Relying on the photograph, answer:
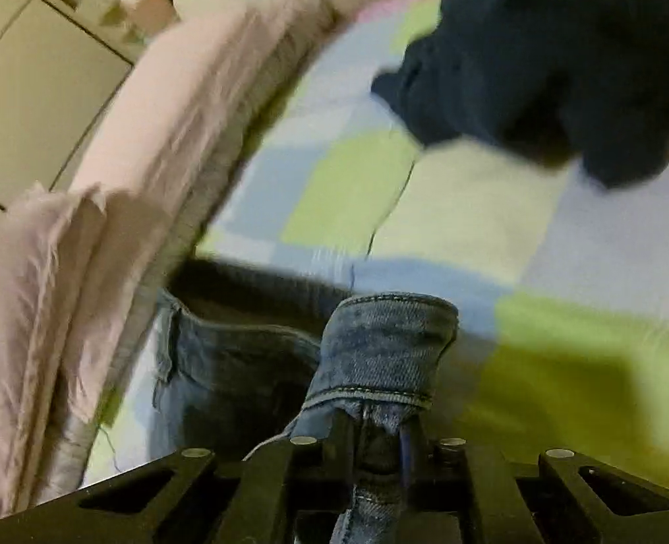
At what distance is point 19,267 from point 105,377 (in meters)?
0.22

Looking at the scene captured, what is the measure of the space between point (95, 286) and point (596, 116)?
0.68 metres

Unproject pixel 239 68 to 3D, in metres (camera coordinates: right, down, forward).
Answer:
(-0.147, -0.306, 0.702)

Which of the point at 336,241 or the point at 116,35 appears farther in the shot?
the point at 116,35

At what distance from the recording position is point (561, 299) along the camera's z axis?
26.1 centimetres

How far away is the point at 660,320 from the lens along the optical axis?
203 millimetres

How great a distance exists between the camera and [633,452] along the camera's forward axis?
0.18 metres

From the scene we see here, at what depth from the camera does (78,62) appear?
170.5cm

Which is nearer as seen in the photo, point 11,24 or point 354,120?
point 354,120

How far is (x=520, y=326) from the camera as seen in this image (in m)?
0.28

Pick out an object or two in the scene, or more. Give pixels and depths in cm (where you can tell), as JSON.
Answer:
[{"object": "pink blanket", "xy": [115, 213], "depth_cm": 68.1}, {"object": "waistband", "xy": [220, 345]}, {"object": "dark garment", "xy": [569, 42], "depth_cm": 21.2}]

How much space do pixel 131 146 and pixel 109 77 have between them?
1375 mm

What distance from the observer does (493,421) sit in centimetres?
25.6

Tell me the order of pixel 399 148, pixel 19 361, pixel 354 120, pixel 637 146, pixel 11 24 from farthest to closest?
pixel 11 24, pixel 19 361, pixel 354 120, pixel 399 148, pixel 637 146

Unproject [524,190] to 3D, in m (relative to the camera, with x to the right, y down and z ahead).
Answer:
(0.128, -0.056, 0.319)

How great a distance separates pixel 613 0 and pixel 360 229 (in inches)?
11.86

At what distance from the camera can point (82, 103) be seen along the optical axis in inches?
69.35

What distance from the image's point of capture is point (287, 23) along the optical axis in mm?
715
